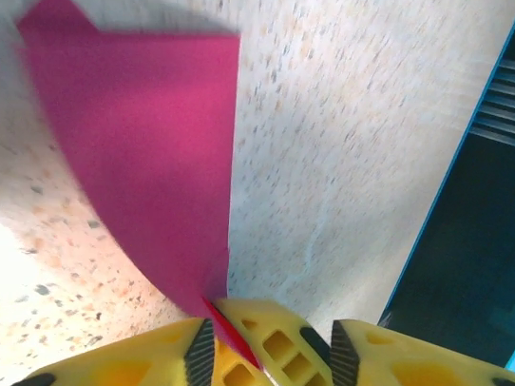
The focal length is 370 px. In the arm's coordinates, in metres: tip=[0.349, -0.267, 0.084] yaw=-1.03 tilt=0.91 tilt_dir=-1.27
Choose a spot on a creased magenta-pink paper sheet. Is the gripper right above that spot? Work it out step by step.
Creased magenta-pink paper sheet: at (139, 106)
Where the gripper would land: (112, 218)
Gap right in the picture ≈ 0.019 m
Gap up in the picture ≈ 0.035 m
Picture right, in the arm's axes = (cos(yaw), sin(yaw)) = (cos(-1.03), sin(-1.03)) = (0.515, -0.857)
Picture up, in the arm's axes = (-sin(yaw), cos(yaw)) = (0.857, 0.515)
Move = gap right · picture right + gap up · picture up = 0.019 · (0.515, -0.857) + 0.035 · (0.857, 0.515) = (0.040, 0.002) m
Goal = tip + move = (0.349, -0.267) + (0.040, 0.002) = (0.389, -0.265) m
Distance to move = √(0.040² + 0.002²) = 0.040 m
Lined up (within 0.02 m)? 0.040 ≥ 0.02, so no
